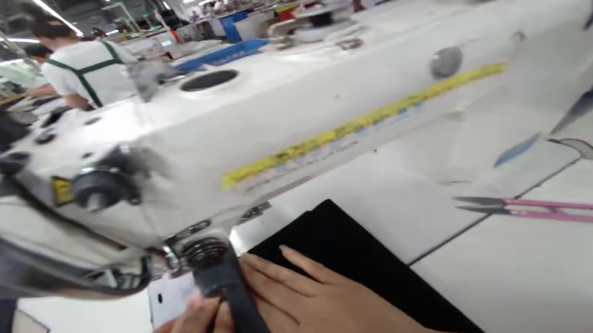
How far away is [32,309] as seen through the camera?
232 millimetres

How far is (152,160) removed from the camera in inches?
3.18

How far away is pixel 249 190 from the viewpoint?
0.12 meters

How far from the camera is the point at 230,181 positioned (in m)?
0.10

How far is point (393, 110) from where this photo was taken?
13.2 cm

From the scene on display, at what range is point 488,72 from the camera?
0.492ft

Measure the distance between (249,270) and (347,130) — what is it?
190 mm

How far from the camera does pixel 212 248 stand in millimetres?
133

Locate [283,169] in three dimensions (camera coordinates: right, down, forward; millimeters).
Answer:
(-7, 1, 119)

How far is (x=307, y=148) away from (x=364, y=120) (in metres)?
0.04

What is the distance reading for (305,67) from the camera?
0.10 meters

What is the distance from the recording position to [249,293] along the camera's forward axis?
0.20m

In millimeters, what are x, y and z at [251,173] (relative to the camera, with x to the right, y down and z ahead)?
(-21, 4, 109)

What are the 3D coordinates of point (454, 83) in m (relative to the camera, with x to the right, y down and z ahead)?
(0.082, -0.060, 0.140)

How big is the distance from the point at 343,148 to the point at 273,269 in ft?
0.54
